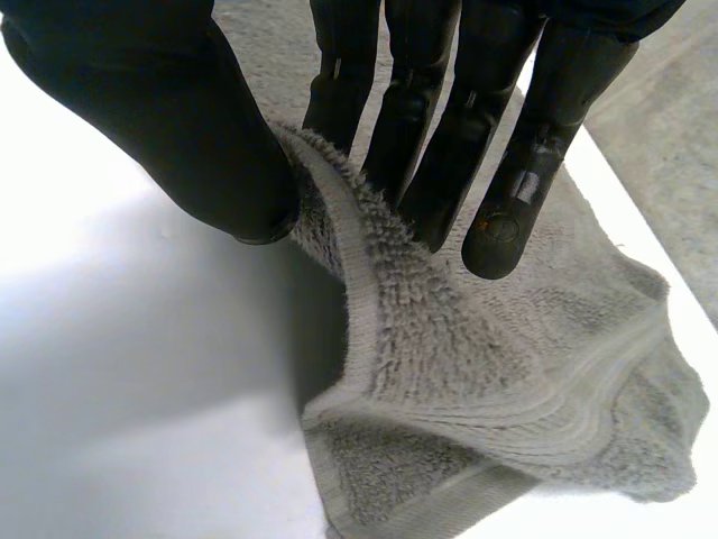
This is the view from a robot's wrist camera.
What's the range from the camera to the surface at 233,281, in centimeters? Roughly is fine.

16

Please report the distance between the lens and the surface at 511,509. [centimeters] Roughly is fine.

19

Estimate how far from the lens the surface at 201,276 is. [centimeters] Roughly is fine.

15

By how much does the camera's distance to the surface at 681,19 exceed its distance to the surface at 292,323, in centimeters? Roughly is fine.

37

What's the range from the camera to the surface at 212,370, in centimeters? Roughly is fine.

14

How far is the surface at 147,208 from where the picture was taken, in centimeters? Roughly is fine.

15

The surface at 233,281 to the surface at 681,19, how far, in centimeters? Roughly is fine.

65

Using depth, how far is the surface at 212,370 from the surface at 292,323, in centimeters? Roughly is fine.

3

